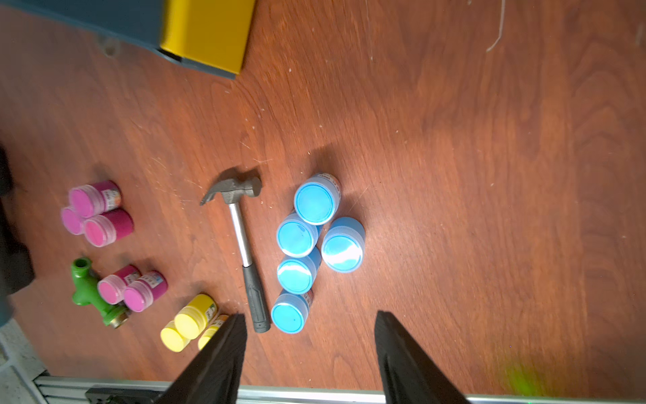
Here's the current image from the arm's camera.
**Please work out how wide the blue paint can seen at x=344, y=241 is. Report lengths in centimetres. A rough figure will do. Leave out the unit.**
3

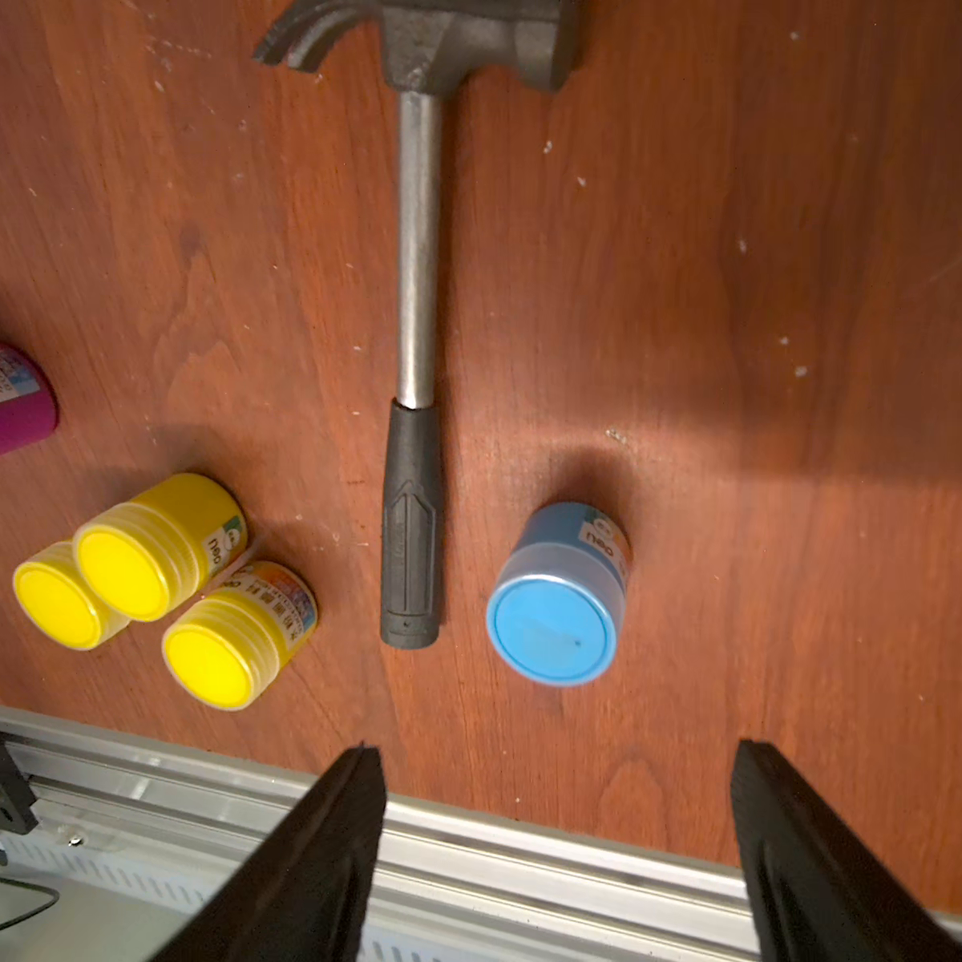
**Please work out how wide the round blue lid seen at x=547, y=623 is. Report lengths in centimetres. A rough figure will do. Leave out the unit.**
3

